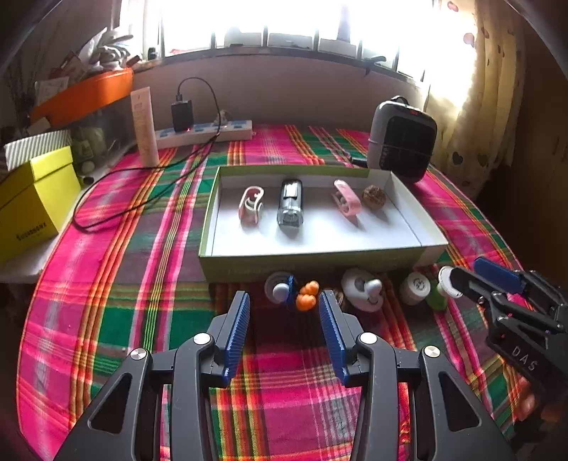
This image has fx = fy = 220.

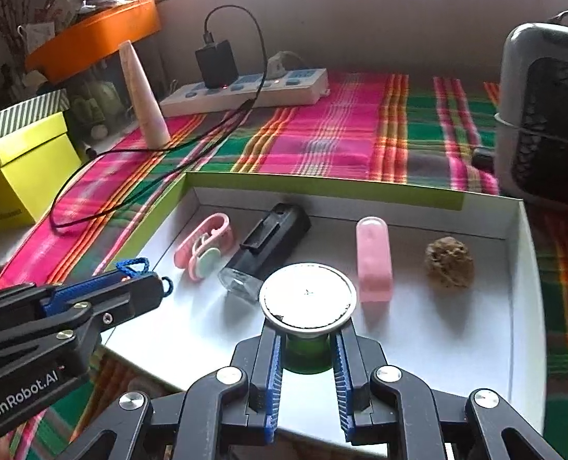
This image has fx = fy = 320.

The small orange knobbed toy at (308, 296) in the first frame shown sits 147 mm from the camera.
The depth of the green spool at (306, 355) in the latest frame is 104 mm.
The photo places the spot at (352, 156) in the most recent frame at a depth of 267 mm.
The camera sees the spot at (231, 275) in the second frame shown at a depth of 178 mm.
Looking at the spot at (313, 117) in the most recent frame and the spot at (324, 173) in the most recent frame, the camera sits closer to the spot at (324, 173) in the most recent frame.
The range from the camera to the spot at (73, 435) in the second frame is 138 mm.
